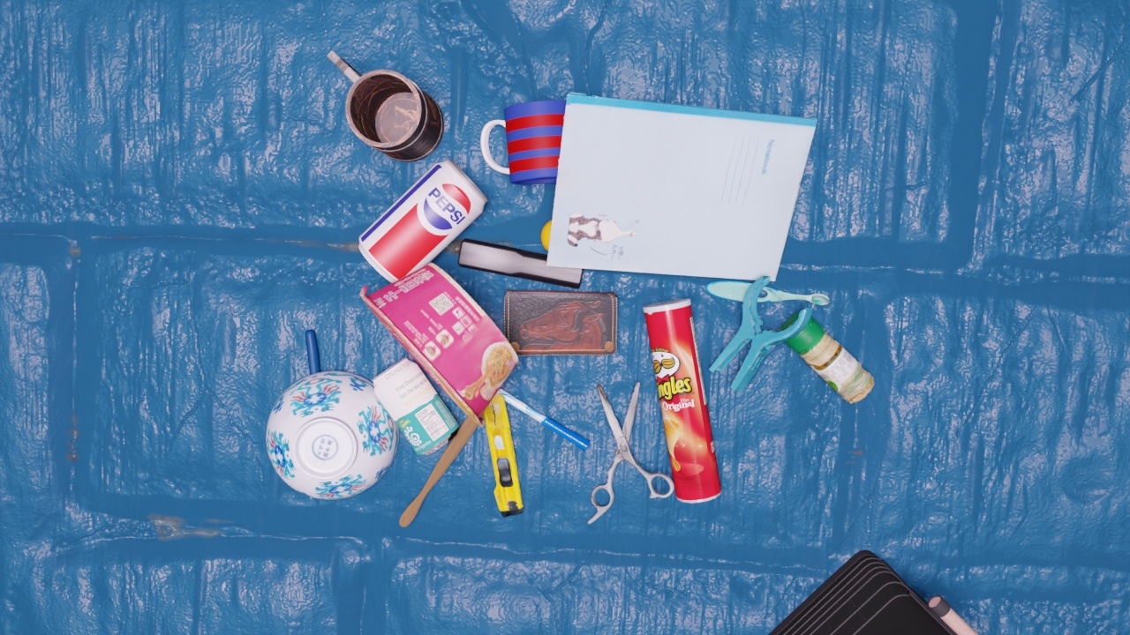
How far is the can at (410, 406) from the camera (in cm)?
88.4
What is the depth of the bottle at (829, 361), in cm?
87.2
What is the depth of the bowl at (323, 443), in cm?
86.8
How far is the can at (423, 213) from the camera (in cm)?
85.7
